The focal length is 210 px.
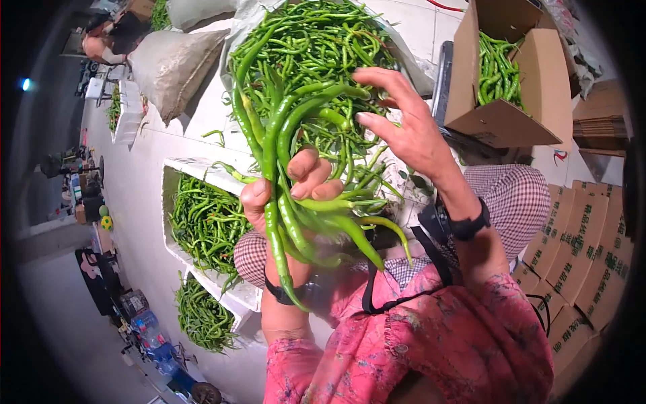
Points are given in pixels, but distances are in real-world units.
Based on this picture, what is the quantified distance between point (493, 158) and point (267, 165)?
69.9cm

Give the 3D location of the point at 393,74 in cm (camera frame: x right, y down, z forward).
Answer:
(7.6, -12.7, 19.2)

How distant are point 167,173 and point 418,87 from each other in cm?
100.1

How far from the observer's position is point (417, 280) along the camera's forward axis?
32.6cm

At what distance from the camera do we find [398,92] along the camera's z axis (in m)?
0.19

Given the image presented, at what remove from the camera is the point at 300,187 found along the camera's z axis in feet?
0.60

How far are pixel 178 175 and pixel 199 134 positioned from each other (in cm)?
25.1

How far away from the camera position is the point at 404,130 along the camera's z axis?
20.3cm

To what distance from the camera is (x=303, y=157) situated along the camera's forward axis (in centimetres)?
18.1

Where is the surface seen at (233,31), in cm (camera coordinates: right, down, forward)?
(-36.1, -63.7, 58.2)

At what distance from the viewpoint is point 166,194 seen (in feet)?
2.34

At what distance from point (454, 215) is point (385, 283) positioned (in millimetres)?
202

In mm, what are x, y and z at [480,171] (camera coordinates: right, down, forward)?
(389, -48, 407)

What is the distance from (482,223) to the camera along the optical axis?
209 millimetres

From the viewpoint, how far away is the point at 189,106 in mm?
908

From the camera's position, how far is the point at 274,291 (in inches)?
10.40

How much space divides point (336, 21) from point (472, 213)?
635 mm
